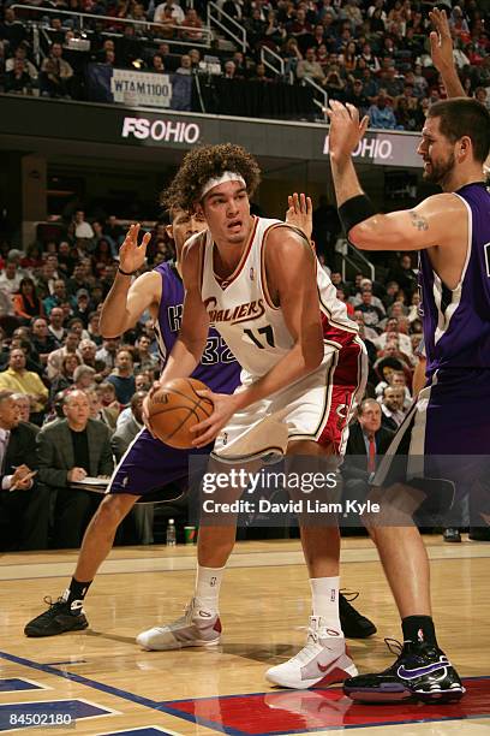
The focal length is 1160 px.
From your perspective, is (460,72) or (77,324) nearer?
(77,324)

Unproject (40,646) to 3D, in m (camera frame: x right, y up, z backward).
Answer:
(-0.92, -1.24, -5.19)

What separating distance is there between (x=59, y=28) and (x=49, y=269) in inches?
168

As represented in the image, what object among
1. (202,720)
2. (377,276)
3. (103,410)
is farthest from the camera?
(377,276)

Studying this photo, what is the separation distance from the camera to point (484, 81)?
22359mm

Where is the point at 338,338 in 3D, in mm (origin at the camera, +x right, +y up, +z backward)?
(402, 127, -5008)

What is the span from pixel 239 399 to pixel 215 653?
133 cm

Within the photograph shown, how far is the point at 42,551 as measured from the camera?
29.7ft

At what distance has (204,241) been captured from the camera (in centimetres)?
468

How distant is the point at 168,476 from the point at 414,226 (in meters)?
2.15

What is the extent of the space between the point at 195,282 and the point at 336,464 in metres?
0.94

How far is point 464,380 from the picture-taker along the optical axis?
398 cm

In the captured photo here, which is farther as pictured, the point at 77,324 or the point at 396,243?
the point at 77,324

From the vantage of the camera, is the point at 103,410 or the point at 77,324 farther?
the point at 77,324

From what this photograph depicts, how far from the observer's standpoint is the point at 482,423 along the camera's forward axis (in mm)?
3941

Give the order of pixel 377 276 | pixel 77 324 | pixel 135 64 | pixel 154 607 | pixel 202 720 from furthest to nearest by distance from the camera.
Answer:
pixel 377 276 > pixel 135 64 > pixel 77 324 > pixel 154 607 > pixel 202 720

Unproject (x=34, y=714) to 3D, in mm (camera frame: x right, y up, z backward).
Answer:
(-688, -1130, -3783)

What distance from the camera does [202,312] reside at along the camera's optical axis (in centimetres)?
472

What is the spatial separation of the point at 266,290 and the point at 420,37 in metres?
20.3

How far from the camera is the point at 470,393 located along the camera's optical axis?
397 cm

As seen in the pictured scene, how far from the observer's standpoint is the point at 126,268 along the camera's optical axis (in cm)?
532

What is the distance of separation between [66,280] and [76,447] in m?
7.25

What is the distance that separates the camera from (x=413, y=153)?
20766 mm
